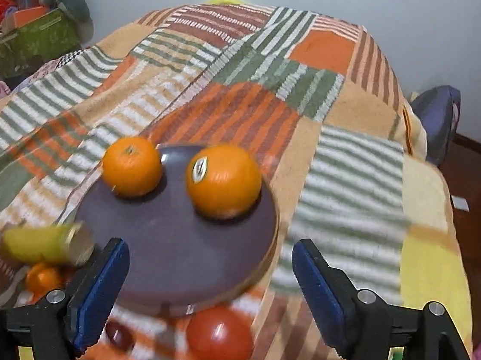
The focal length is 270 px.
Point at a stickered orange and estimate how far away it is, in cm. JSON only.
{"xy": [222, 176], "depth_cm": 21.5}
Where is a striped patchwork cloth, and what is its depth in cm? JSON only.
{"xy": [296, 87], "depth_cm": 38.6}
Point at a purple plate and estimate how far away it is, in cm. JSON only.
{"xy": [191, 263], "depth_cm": 21.4}
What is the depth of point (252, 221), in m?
0.232
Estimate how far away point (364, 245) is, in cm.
21.9
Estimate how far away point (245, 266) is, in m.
0.195
